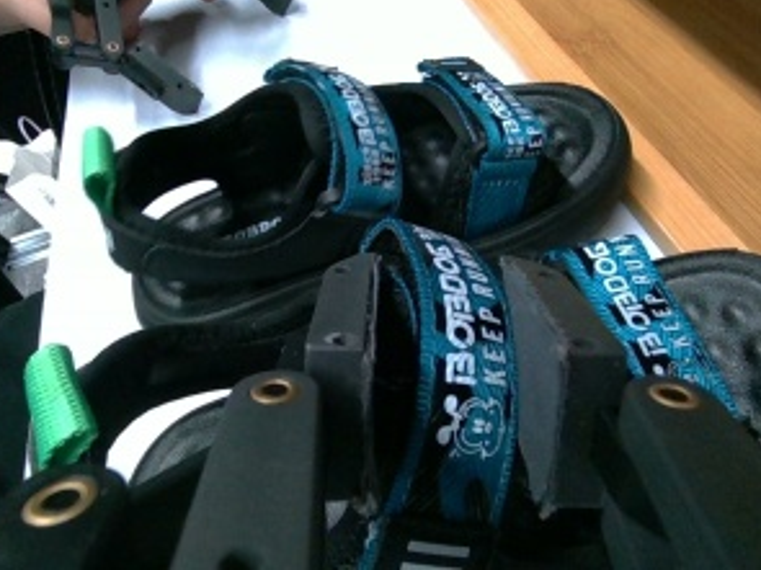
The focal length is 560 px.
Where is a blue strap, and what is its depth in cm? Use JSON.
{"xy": [504, 168], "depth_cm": 17.3}
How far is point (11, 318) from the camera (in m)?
0.344
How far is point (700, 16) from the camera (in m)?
0.266
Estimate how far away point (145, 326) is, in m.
0.202
